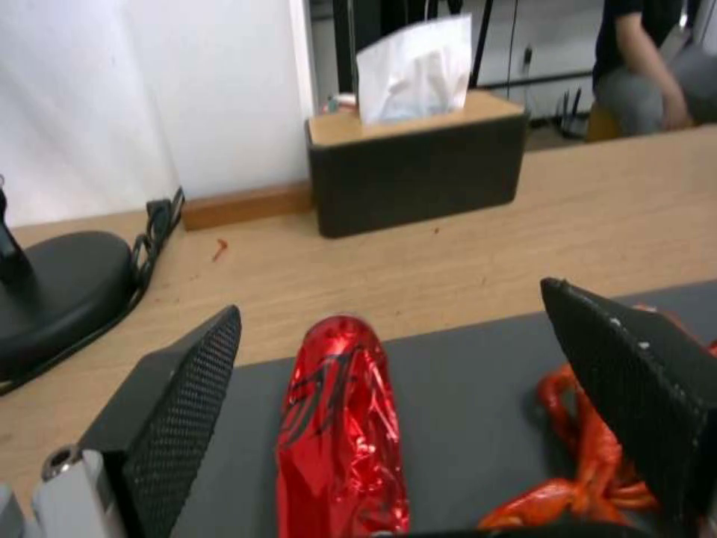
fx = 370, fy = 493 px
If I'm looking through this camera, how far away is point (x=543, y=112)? Point (x=543, y=112) sits about 264.1 centimetres away.
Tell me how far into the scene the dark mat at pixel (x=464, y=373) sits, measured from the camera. Roughly 26.7 centimetres.
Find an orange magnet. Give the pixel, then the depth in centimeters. No orange magnet in view, so I can't say.
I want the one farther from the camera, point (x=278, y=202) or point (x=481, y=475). It's point (x=278, y=202).
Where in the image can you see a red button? I don't see the red button anywhere in the frame.
